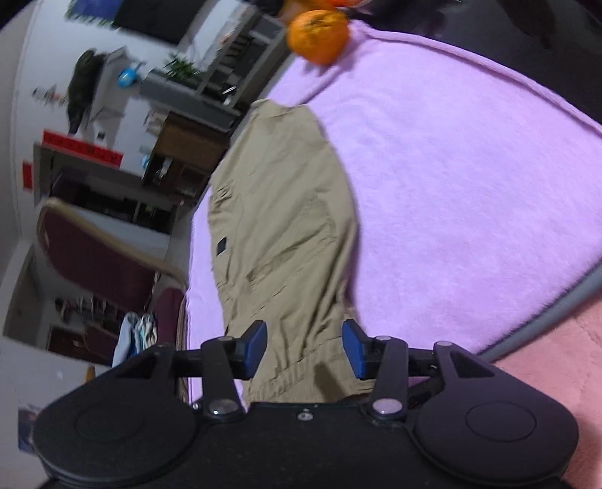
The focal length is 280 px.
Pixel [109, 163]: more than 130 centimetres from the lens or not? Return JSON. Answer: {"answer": true}
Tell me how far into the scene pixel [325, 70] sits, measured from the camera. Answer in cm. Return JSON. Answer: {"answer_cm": 37.1}
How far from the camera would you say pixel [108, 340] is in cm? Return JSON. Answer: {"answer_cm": 212.2}
